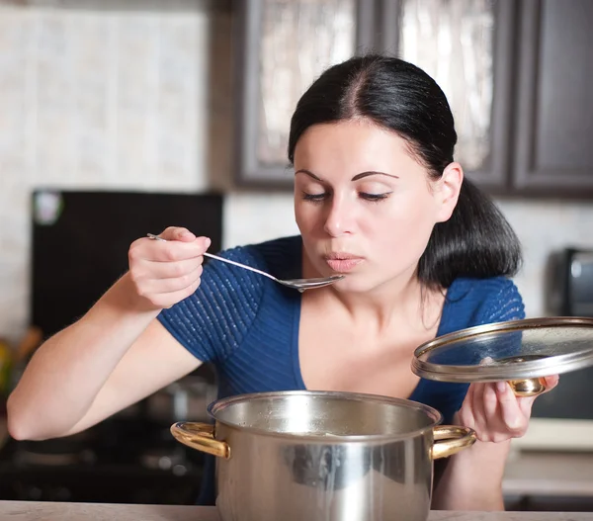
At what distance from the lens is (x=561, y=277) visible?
2.47 m

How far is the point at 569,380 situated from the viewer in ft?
6.92

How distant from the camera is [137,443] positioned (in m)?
2.18

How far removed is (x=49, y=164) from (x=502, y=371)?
2035 millimetres

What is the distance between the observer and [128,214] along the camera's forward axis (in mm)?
2496

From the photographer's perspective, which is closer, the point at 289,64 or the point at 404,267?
the point at 404,267

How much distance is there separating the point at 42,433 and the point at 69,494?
1017 millimetres

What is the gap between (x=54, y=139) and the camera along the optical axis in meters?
2.50

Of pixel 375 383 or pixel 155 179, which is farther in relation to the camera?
pixel 155 179

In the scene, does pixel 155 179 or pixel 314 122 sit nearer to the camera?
pixel 314 122

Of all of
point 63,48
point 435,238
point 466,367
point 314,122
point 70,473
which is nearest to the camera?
point 466,367

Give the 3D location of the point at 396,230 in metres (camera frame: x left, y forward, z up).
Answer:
(-0.14, 1.09, 0.04)

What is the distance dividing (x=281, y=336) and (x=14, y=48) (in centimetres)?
165

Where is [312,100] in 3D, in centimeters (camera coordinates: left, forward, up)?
(-2, 112, 22)

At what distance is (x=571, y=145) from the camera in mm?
2258

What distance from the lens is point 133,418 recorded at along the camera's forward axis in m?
2.28

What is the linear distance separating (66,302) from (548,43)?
1.60 metres

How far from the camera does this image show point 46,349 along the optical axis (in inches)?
41.4

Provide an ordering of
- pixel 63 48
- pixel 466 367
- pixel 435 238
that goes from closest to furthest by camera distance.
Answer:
pixel 466 367, pixel 435 238, pixel 63 48

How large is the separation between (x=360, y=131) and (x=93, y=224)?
1592 mm

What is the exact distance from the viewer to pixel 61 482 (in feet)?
6.67

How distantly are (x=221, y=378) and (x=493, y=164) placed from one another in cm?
122

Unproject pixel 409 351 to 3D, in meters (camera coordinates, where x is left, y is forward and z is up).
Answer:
(-0.18, 1.28, -0.14)
